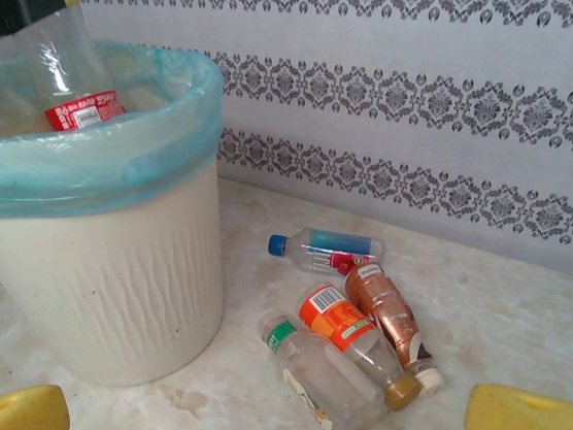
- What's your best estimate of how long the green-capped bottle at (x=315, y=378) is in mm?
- 162 mm.
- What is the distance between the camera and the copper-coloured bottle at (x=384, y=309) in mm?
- 461 mm.
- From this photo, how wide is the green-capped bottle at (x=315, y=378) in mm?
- 62 mm.
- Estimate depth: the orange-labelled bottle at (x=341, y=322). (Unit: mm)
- 442 mm.
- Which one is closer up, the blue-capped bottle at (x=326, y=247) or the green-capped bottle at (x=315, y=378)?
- The green-capped bottle.
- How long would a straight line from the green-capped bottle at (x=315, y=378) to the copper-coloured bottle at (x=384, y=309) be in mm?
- 121 mm.
